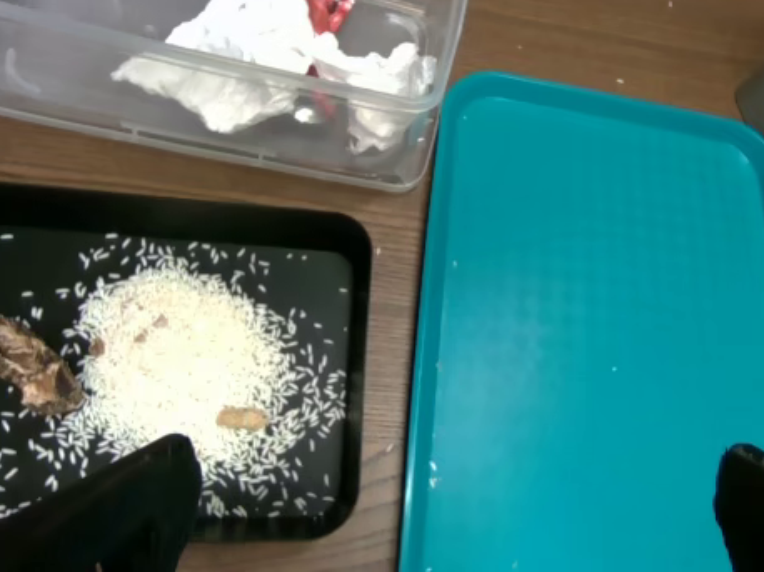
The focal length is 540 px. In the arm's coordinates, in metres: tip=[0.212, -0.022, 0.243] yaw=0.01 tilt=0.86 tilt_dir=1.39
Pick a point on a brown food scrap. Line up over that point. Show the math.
Brown food scrap: at (12, 354)
Where the gripper would land: (364, 482)
Gap right in the image ≈ -0.190 m
Gap up in the image ≈ 0.060 m
Image right, in the arm's axes = (cos(yaw), sin(yaw)) = (cos(0.01), sin(0.01)) = (1.000, 0.010)
Image up, in the arm's axes = (-sin(yaw), cos(yaw)) = (-0.010, 1.000)
Move = gap right × image right + gap up × image up = -0.190 × (1.000, 0.010) + 0.060 × (-0.010, 1.000) = (-0.191, 0.058) m
Goal = tip + move = (0.212, -0.022) + (-0.191, 0.058) = (0.021, 0.036) m
Distance to move = √((-0.191)² + 0.058²) = 0.200 m
Lined up already (within 0.02 m)? 0.200 ≥ 0.02, so no
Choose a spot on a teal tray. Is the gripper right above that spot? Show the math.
Teal tray: at (616, 357)
Where the gripper would land: (364, 482)
Gap right in the image ≈ 0.170 m
Gap up in the image ≈ 0.084 m
Image right, in the arm's axes = (cos(yaw), sin(yaw)) = (cos(0.01), sin(0.01)) = (1.000, 0.010)
Image up, in the arm's axes = (-sin(yaw), cos(yaw)) = (-0.010, 1.000)
Move = gap right × image right + gap up × image up = 0.170 × (1.000, 0.010) + 0.084 × (-0.010, 1.000) = (0.169, 0.086) m
Goal = tip + move = (0.212, -0.022) + (0.169, 0.086) = (0.381, 0.064) m
Distance to move = √(0.169² + 0.086²) = 0.190 m
Lined up (within 0.02 m)? 0.190 ≥ 0.02, so no
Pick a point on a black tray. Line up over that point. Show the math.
Black tray: at (55, 220)
Where the gripper would land: (364, 482)
Gap right in the image ≈ -0.197 m
Gap up in the image ≈ 0.145 m
Image right, in the arm's axes = (cos(yaw), sin(yaw)) = (cos(0.01), sin(0.01)) = (1.000, 0.010)
Image up, in the arm's axes = (-sin(yaw), cos(yaw)) = (-0.010, 1.000)
Move = gap right × image right + gap up × image up = -0.197 × (1.000, 0.010) + 0.145 × (-0.010, 1.000) = (-0.198, 0.143) m
Goal = tip + move = (0.212, -0.022) + (-0.198, 0.143) = (0.014, 0.121) m
Distance to move = √((-0.198)² + 0.143²) = 0.244 m
Lined up already (within 0.02 m)? 0.244 ≥ 0.02, so no
